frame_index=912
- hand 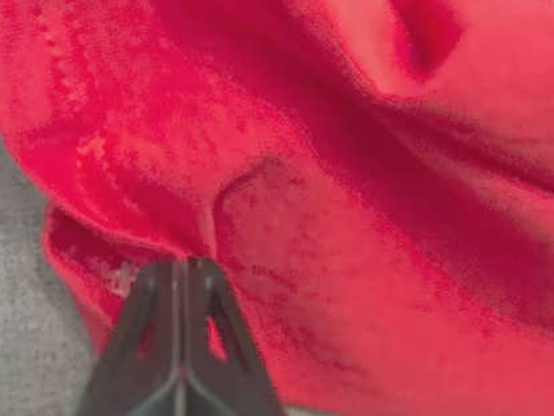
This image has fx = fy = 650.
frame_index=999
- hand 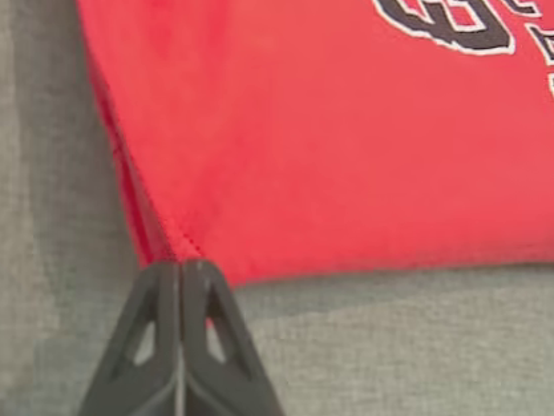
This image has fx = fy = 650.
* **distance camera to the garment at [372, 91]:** 20 cm
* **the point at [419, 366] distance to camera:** 19 cm
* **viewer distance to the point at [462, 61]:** 25 cm
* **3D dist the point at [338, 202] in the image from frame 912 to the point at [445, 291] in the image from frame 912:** 3 cm
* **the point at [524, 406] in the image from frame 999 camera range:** 22 cm
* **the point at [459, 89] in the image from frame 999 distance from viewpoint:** 23 cm
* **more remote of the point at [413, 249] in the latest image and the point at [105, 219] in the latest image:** the point at [413, 249] in the latest image
